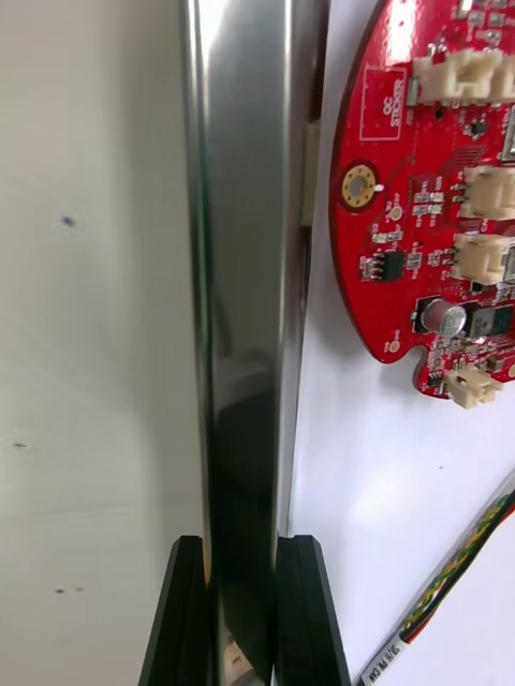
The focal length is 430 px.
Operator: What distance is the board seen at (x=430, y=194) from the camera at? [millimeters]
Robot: 96
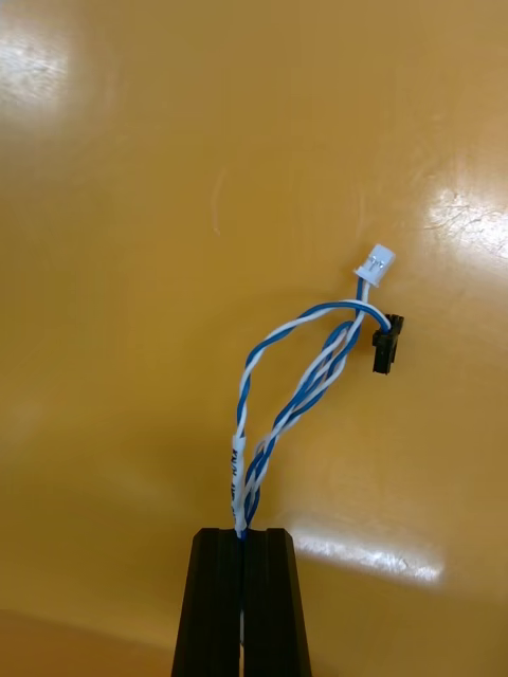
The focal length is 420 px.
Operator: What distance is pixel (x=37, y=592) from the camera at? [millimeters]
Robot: 121
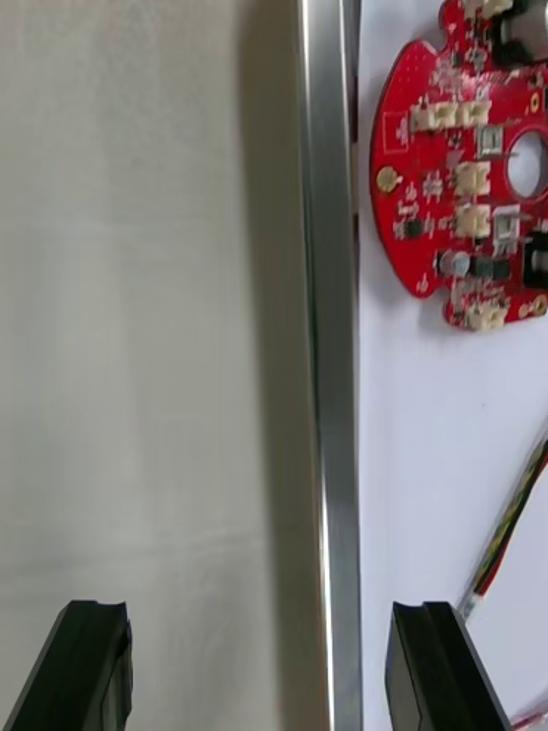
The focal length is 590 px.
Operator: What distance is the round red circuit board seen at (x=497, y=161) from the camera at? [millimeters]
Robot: 157
